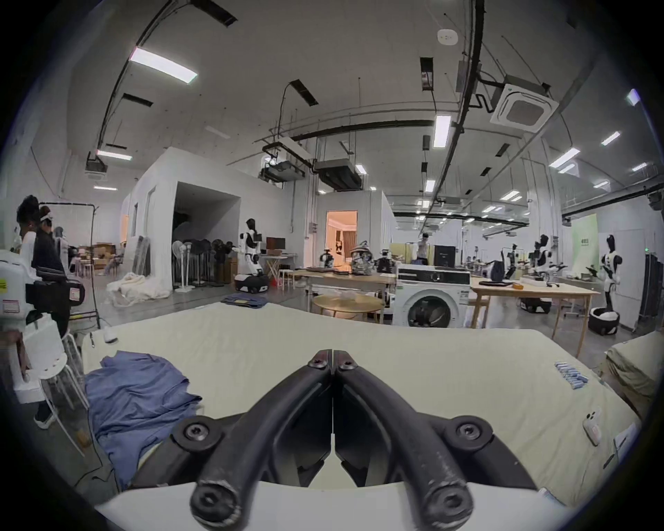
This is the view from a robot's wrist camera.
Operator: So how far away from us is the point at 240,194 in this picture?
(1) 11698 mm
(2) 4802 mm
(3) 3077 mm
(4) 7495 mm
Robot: 2
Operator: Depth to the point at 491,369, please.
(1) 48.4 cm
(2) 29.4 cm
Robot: 1
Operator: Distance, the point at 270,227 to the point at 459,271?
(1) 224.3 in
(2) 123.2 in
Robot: 1
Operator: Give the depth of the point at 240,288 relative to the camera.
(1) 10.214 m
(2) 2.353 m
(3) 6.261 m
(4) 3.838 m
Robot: 4
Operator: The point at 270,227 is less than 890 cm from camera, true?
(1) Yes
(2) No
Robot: 1
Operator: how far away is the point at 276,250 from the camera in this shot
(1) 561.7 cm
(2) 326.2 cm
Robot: 1
